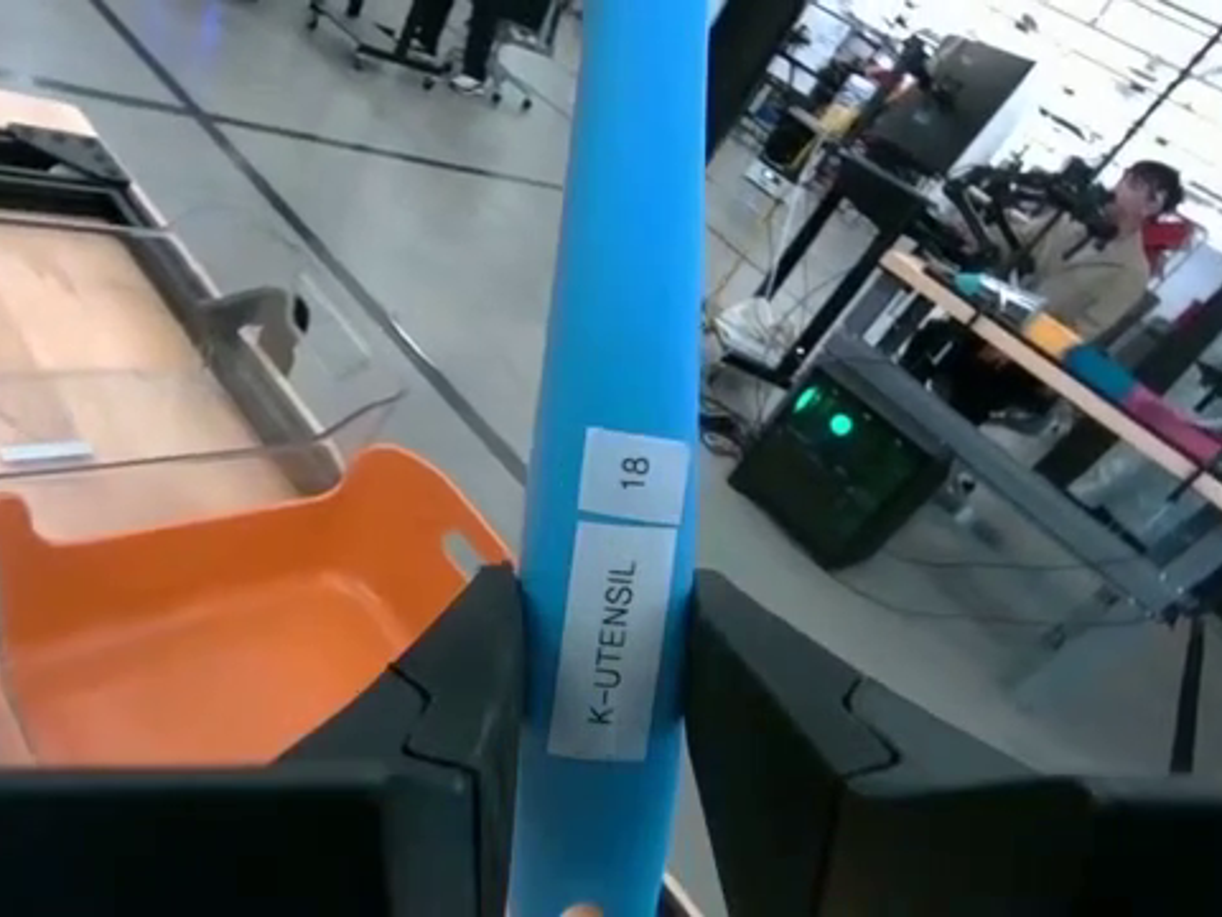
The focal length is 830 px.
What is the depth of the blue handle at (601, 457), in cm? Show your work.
True size ~ 1.9 cm
Opposite edges: (532, 455), (694, 461)
Size in the image = sqrt((694 - 532)**2 + (461 - 455)**2) = 162 px
Distance from the camera = focal length * true size / size in the image = 830 * 1.9 / 162 = 9.7 cm
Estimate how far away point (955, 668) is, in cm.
263.2
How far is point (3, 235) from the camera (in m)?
0.505
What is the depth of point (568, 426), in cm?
9.5
